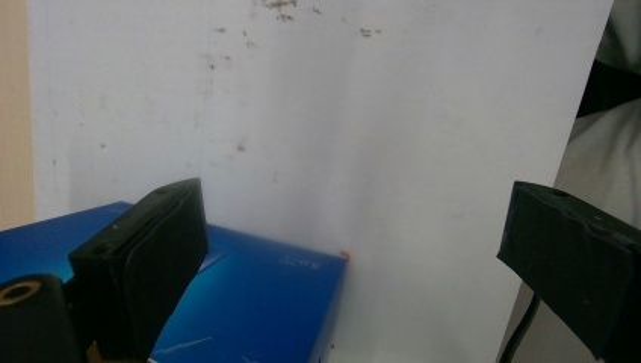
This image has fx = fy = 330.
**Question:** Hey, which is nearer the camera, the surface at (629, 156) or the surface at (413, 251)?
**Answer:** The surface at (413, 251)

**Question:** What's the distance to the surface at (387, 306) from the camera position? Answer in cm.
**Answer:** About 29.4cm

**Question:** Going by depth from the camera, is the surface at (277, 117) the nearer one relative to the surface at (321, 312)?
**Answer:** No

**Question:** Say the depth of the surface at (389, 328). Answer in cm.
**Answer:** About 29.7cm

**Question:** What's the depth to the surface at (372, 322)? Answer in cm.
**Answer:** About 30.0cm

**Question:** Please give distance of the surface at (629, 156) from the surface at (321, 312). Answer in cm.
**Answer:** About 36.9cm

